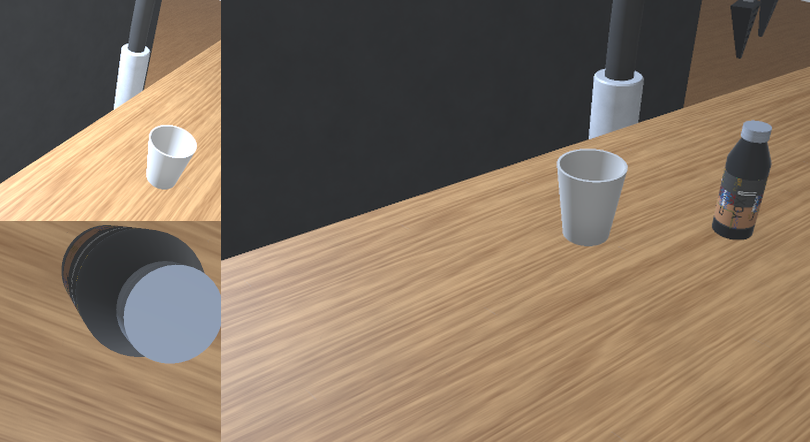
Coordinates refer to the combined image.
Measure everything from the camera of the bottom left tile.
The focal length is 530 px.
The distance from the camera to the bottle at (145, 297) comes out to 6.3 inches.
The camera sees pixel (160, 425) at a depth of 12.6 inches.
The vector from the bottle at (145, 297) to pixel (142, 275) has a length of 0.3 inches.
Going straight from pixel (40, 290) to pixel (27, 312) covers 0.6 inches.
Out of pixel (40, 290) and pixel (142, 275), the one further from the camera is pixel (40, 290).
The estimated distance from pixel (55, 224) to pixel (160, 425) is 5.2 inches.
